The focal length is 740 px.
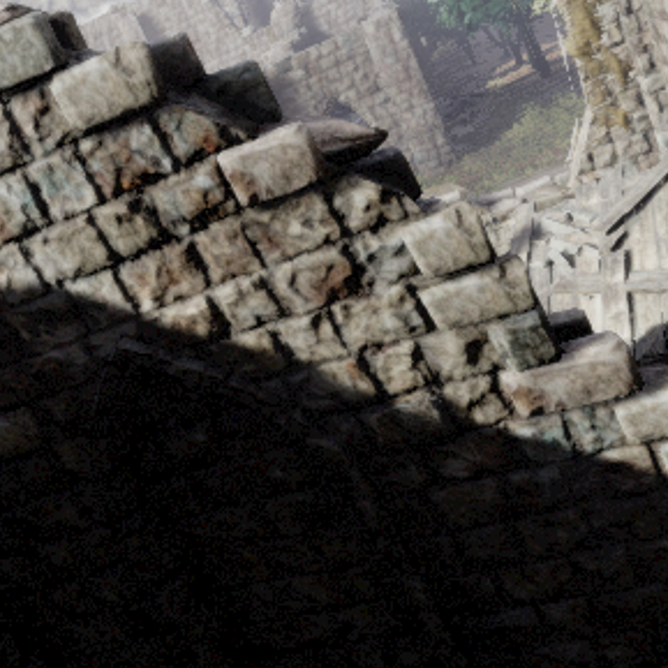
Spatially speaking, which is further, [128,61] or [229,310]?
[229,310]

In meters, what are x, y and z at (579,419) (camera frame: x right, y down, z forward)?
(1.64, 0.53, 5.40)

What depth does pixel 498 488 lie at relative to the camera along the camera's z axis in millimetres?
5731

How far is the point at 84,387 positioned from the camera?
5410 millimetres

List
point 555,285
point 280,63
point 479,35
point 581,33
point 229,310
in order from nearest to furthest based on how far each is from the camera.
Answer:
point 229,310, point 555,285, point 581,33, point 280,63, point 479,35

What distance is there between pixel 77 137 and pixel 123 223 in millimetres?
645

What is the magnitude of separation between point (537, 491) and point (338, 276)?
2.18 meters

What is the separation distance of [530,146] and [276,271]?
70.9 ft

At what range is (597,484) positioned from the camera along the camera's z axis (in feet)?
18.6

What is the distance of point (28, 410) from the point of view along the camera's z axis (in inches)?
218

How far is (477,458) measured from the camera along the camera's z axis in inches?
221

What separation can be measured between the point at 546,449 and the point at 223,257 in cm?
263

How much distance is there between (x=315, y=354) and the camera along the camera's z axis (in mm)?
5226

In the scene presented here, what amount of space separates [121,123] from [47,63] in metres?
0.58

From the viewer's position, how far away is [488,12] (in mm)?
32837

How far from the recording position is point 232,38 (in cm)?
4320

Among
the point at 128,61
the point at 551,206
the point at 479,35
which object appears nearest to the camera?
the point at 128,61

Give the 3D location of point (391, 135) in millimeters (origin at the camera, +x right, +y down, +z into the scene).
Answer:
(2045, -7204, 26094)

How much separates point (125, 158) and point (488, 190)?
19366mm

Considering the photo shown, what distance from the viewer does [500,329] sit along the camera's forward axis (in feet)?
16.5

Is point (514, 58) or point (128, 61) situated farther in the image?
point (514, 58)

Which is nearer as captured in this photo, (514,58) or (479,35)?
(514,58)

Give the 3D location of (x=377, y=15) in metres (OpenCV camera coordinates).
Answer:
(1.55, -11.20, 24.78)
